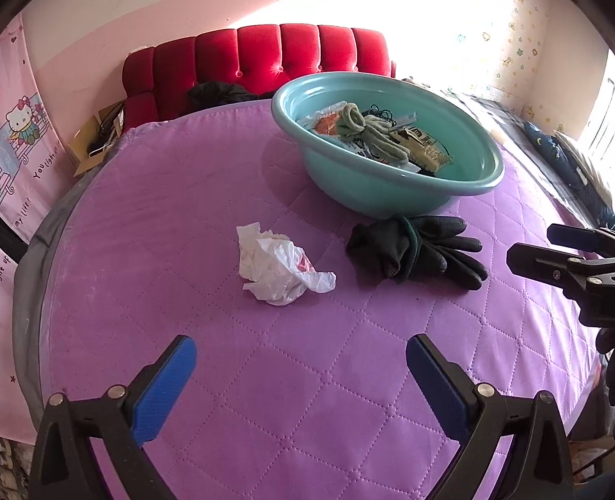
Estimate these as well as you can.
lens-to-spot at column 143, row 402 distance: 6cm.
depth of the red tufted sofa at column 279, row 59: 86cm.
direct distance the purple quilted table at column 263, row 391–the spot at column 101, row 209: 30cm.
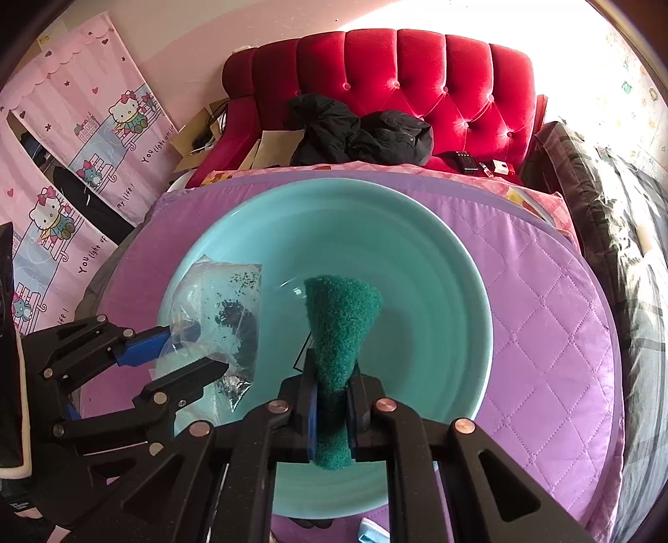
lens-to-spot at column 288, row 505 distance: 12cm.
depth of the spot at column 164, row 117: 100cm.
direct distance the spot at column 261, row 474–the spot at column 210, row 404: 11cm.
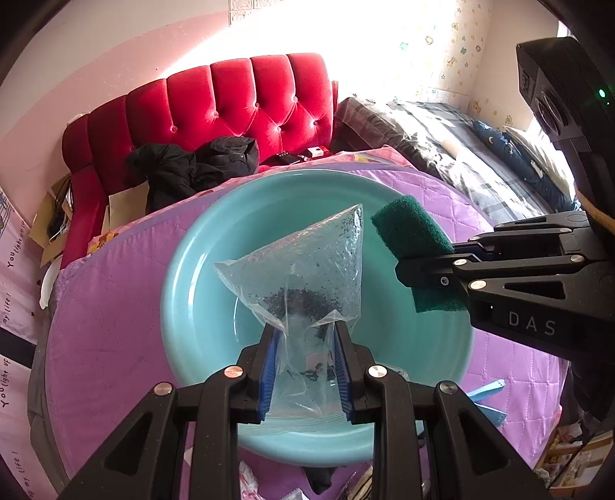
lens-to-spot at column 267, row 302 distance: 12cm.
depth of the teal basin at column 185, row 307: 18cm.
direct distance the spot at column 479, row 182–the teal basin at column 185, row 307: 114cm.
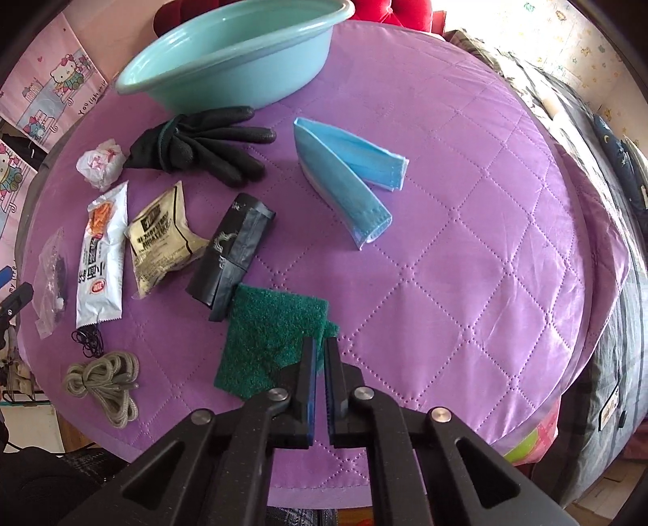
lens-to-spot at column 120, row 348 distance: 16cm.
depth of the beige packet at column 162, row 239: 17cm.
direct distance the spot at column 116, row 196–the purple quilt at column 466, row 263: 31cm.
